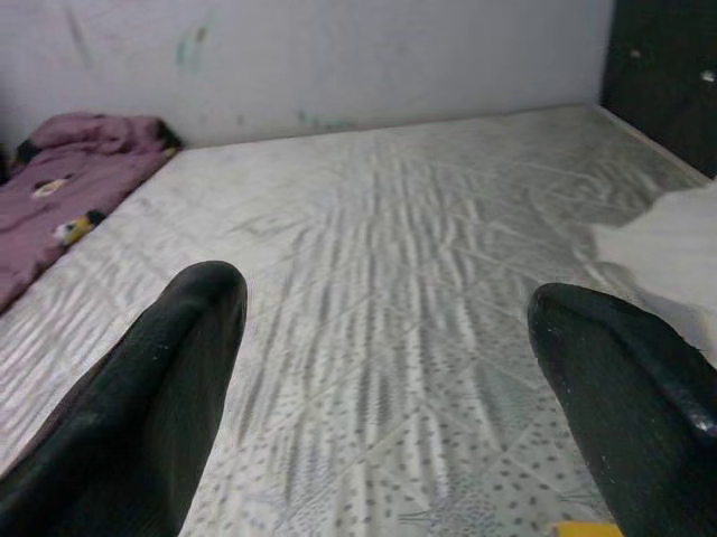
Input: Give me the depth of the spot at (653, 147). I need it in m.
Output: Roughly 0.987 meters.
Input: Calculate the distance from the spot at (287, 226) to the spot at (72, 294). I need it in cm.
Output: Estimated: 40.8 centimeters.
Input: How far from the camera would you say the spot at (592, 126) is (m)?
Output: Roughly 1.128 meters.
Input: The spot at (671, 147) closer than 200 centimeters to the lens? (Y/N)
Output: Y
